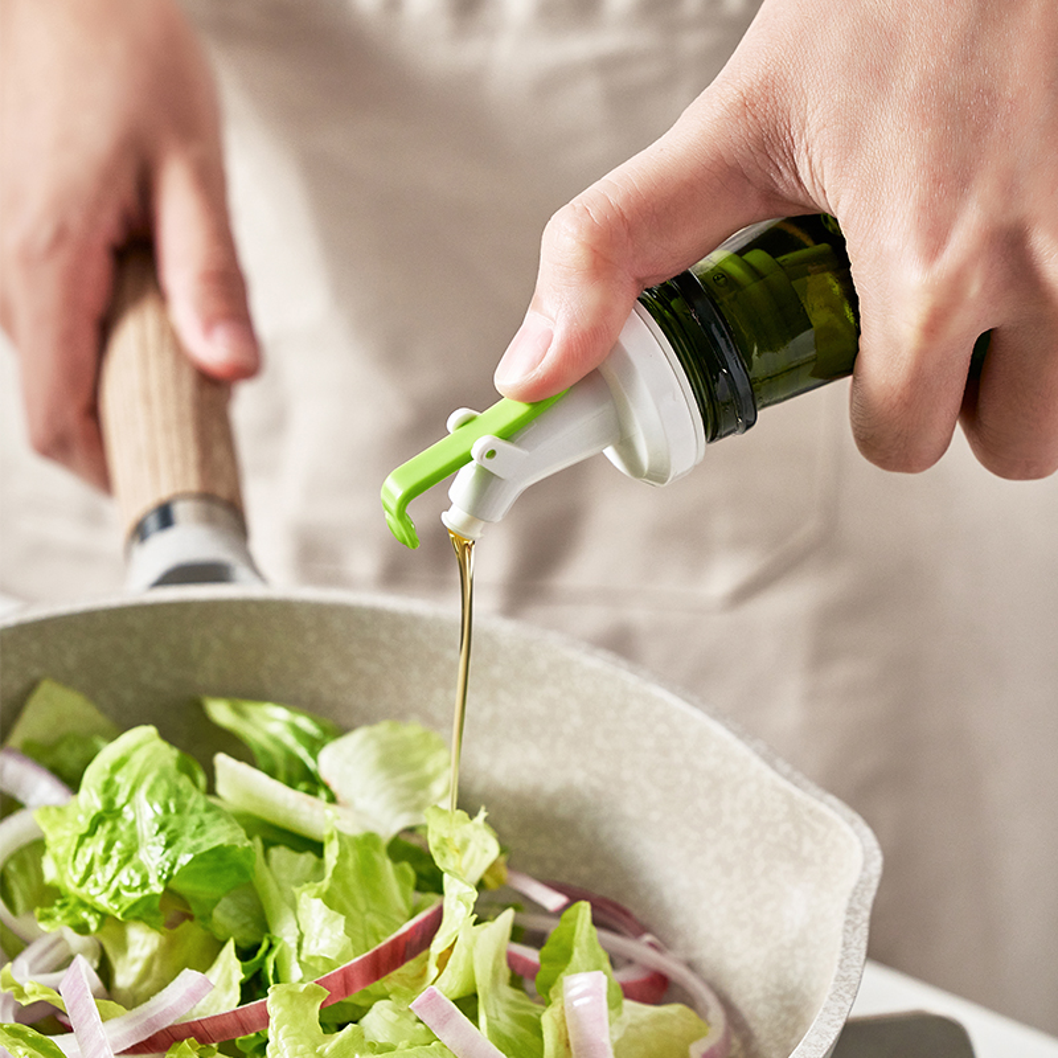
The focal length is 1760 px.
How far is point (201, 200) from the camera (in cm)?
61.8
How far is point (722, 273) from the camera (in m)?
0.404
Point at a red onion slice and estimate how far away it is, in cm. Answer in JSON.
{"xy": [605, 910], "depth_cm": 48.4}
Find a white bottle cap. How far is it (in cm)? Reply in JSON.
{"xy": [590, 426], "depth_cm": 39.1}
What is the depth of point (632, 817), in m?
0.483
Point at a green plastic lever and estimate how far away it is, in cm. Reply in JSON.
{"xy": [450, 459], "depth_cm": 37.9}
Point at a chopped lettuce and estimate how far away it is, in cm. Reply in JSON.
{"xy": [139, 837], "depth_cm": 44.2}
